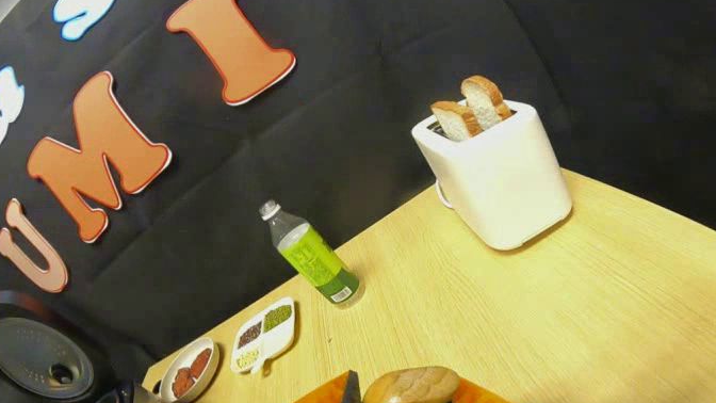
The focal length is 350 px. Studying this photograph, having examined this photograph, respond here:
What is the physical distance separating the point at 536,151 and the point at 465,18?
1.587ft

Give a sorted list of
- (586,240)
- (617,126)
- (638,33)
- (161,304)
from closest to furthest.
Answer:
(586,240), (638,33), (617,126), (161,304)

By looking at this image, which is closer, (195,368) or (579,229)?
(579,229)

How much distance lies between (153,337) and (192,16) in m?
0.96

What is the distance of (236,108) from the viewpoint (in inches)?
25.04

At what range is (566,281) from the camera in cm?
29.1

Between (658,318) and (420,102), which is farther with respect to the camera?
(420,102)

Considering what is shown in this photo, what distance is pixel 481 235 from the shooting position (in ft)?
1.34

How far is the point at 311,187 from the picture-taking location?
0.72 metres

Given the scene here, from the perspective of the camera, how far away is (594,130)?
62.2 centimetres

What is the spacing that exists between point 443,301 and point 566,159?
611mm

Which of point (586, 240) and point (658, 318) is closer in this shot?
point (658, 318)

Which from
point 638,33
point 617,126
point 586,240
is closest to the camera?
point 586,240

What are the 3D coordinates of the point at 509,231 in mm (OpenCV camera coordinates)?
(174, 38, 363)

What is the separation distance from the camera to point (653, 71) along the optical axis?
39.4 cm

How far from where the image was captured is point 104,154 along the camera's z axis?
0.60 m

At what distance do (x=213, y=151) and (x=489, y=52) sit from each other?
0.63 m

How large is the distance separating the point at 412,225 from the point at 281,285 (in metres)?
0.35

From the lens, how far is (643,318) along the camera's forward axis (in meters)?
0.20

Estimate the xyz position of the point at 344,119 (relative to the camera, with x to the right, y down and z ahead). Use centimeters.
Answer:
(-2.9, -18.8, 67.5)

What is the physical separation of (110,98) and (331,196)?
573 millimetres

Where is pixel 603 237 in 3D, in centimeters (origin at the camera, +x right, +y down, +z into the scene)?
(26.8, 4.0, 30.1)

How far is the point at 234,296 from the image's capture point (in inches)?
31.08
